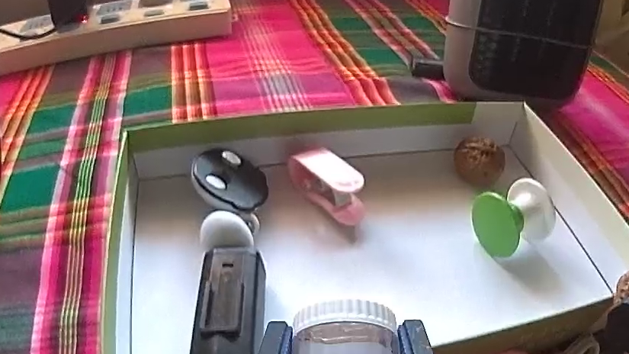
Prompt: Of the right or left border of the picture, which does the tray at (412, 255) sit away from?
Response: left

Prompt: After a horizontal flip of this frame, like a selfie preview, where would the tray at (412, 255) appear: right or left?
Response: left

